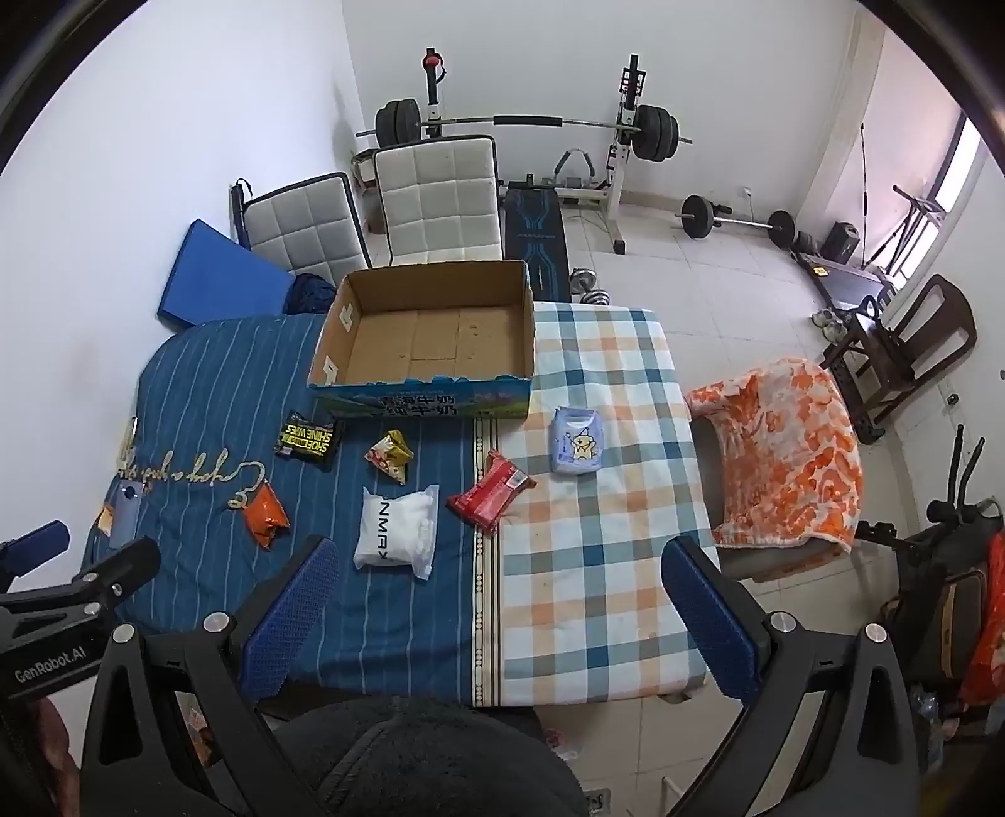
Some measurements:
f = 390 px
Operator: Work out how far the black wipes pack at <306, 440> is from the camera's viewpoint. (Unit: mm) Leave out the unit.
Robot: 574
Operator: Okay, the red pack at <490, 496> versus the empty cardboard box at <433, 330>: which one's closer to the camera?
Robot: red pack
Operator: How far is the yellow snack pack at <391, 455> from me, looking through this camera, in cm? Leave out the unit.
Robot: 53.7
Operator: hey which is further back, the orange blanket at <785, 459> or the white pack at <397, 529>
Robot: orange blanket
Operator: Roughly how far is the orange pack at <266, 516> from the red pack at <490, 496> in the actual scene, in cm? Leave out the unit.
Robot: 33.9
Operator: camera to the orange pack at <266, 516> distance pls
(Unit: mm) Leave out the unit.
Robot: 492
